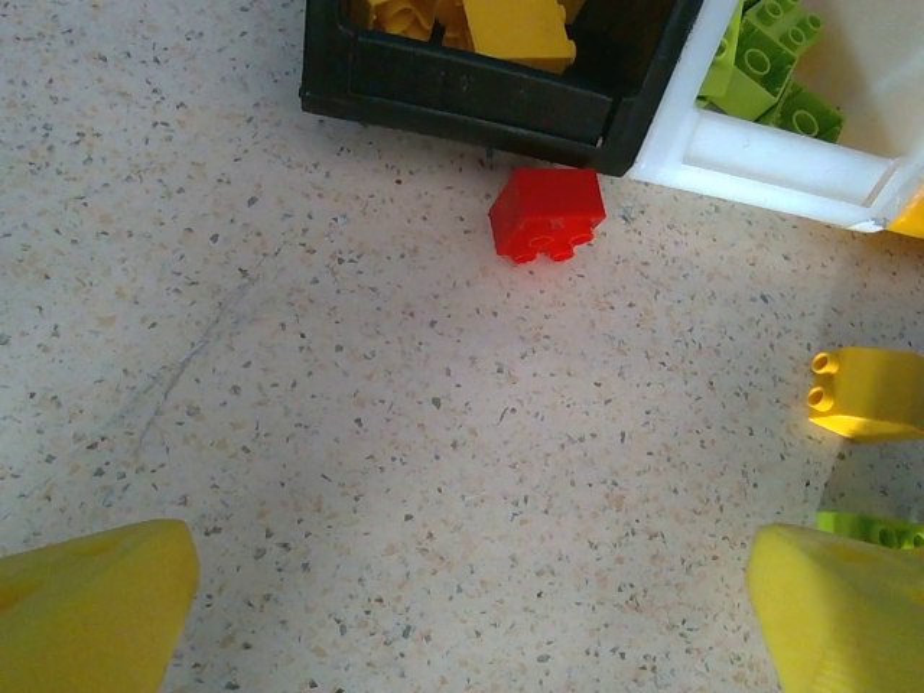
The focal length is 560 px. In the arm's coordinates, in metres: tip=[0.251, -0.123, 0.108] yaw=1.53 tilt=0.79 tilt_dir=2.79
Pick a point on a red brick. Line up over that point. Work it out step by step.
Red brick: pixel (549, 214)
Spot straight below the gripper: (384, 526)
Error right in the image ~ 0.047 m
Error up in the image ~ 0.103 m
Image right, in the arm's axes = (cos(yaw), sin(yaw)) = (cos(1.53), sin(1.53)) = (0.041, 0.999)
Image up, in the arm's axes = (-sin(yaw), cos(yaw)) = (-0.999, 0.041)
Move = error right * image right + error up * image up = 0.047 * (0.041, 0.999) + 0.103 * (-0.999, 0.041) = (-0.101, 0.051) m
New position = tip + move = (0.251, -0.123) + (-0.101, 0.051) = (0.150, -0.072) m
Length of the move = sqrt((-0.101)**2 + 0.051**2) = 0.113 m
Already lined up (within 0.02 m)? 0.113 >= 0.02, so no
